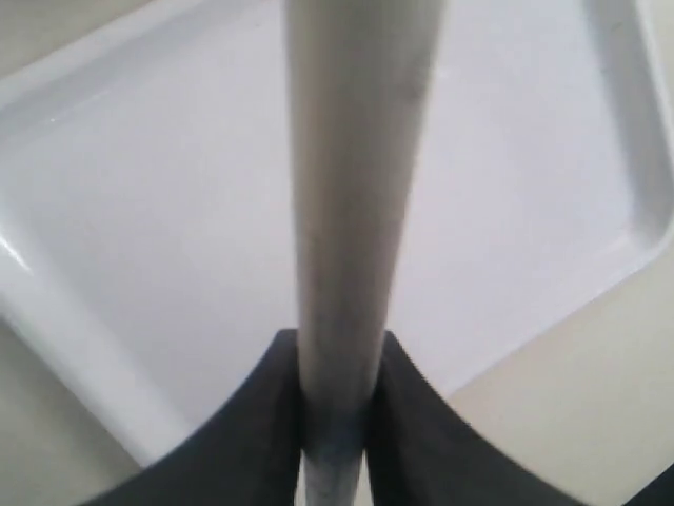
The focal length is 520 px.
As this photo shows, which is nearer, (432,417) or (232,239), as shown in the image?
(432,417)

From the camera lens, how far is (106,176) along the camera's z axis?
0.553 feet

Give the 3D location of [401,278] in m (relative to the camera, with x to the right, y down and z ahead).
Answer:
(0.028, 0.020, 0.214)

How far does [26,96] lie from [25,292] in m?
0.06

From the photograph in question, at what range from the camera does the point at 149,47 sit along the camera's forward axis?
0.16 metres

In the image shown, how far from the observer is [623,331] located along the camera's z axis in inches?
10.42

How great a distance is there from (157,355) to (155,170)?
7.0 centimetres

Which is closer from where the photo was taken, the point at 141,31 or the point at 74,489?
the point at 141,31

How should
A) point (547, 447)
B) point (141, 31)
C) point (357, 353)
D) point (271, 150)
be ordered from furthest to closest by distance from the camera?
point (547, 447)
point (271, 150)
point (141, 31)
point (357, 353)

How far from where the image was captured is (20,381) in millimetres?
182

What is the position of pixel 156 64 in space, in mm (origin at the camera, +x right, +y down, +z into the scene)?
(-56, -51, 163)

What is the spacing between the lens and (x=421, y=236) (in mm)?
211

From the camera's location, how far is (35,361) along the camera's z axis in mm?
181

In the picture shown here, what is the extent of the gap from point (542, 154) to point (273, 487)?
0.621 feet

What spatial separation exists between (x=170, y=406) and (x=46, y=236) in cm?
7.9

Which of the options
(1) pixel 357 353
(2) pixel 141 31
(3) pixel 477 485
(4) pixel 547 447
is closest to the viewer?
(3) pixel 477 485

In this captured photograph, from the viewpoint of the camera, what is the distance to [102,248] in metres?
0.17

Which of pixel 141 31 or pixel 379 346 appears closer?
pixel 379 346

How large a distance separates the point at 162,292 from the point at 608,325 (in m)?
0.21

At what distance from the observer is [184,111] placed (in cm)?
17.0

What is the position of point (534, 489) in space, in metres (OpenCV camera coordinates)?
(0.023, 0.031, 0.062)

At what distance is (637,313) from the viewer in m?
0.26

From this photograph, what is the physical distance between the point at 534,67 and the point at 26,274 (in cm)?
19.6
